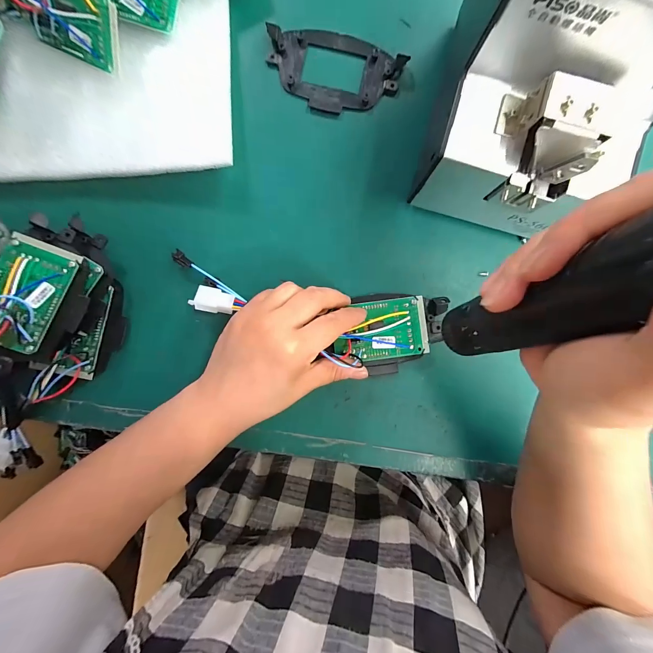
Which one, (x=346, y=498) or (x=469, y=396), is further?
(x=346, y=498)

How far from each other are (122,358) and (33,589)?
0.157 metres

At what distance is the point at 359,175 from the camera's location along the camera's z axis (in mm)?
274

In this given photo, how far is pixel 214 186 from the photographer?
266mm

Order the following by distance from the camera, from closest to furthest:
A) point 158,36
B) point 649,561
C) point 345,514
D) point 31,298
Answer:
point 649,561 < point 31,298 < point 158,36 < point 345,514

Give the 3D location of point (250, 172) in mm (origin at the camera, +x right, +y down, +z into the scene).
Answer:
(-66, -135, 269)

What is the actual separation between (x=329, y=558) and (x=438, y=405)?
164mm

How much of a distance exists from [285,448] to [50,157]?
1.039ft

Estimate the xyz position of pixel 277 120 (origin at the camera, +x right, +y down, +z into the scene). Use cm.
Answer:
(-4.3, -18.0, 27.1)

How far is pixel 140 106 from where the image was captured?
0.268 metres

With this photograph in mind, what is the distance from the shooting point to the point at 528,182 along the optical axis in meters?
0.202

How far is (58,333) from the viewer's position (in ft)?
0.785

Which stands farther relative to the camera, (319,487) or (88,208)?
(319,487)

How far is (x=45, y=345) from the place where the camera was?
0.234 m

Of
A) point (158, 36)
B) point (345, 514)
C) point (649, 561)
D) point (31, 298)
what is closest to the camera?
point (649, 561)

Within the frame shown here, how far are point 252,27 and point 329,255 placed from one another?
20.9 centimetres

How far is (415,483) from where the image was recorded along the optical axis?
390 millimetres

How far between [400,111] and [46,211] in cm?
30.0

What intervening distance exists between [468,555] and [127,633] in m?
0.383

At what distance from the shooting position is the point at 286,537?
30.0 cm

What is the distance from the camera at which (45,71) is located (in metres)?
0.258

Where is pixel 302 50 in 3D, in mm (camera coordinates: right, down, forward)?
(-22, -246, 275)

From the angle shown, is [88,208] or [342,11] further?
[342,11]
